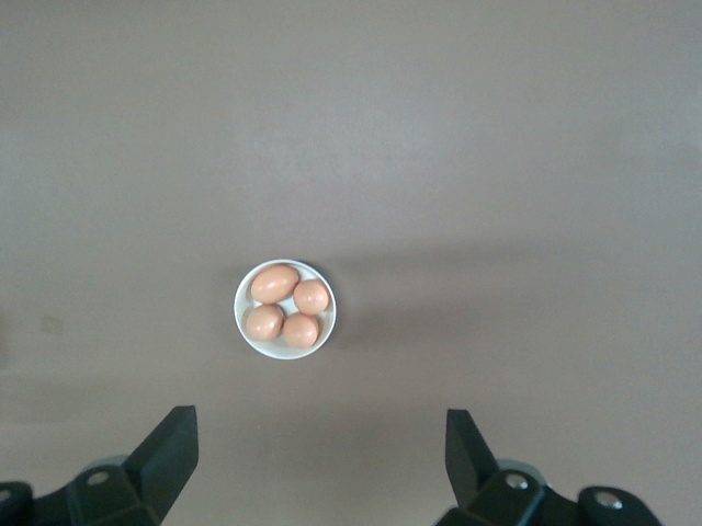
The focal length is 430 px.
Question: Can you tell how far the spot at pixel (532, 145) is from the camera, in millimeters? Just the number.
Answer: 500

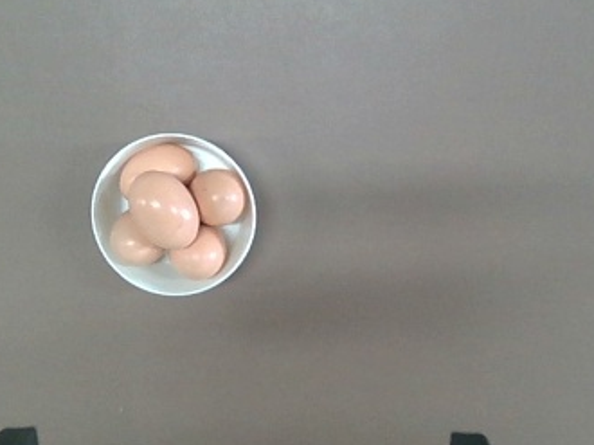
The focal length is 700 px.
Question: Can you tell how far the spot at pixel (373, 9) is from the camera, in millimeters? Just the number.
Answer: 516

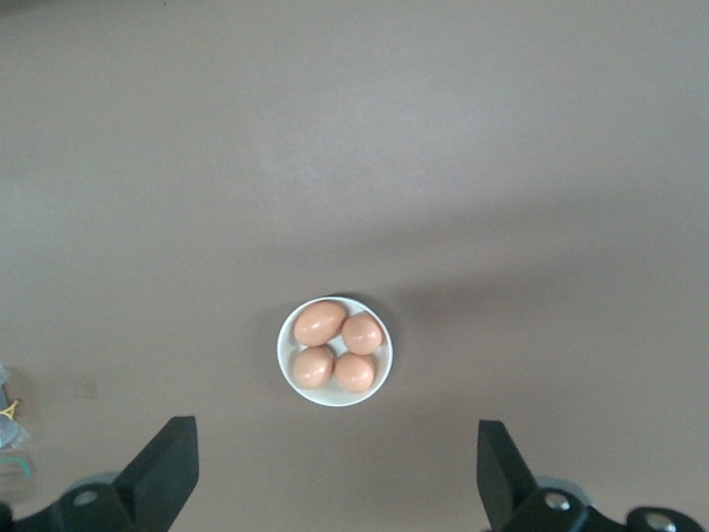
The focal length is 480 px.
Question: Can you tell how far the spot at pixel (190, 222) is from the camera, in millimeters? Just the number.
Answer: 536

